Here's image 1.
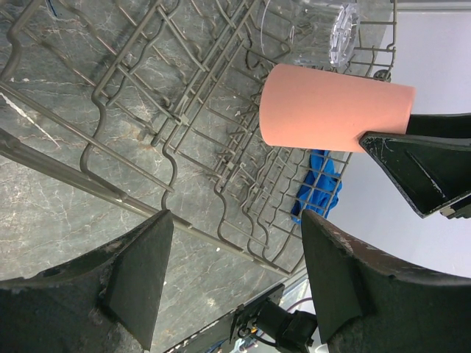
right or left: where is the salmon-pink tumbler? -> Right
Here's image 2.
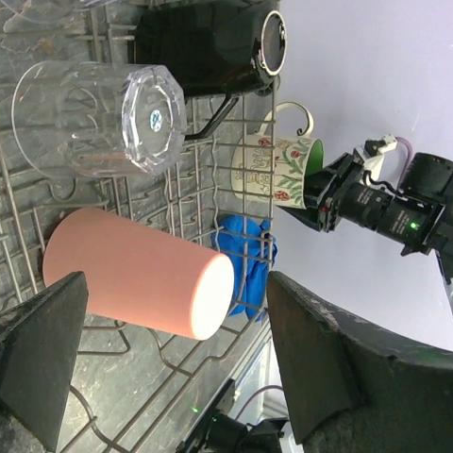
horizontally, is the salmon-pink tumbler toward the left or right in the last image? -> Left
